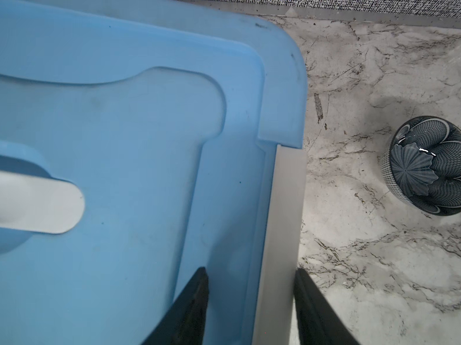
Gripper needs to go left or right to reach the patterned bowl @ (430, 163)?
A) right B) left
A
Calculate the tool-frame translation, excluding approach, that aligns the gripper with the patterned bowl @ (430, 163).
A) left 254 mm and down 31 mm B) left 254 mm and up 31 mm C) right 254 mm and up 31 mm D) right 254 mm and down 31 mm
D
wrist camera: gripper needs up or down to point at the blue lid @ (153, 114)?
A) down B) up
B
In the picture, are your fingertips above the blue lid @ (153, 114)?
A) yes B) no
B
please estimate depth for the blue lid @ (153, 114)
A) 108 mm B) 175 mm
A
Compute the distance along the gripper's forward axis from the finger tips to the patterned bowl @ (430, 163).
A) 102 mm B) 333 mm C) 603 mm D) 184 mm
D
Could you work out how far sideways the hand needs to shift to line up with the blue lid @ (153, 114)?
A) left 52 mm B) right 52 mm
A
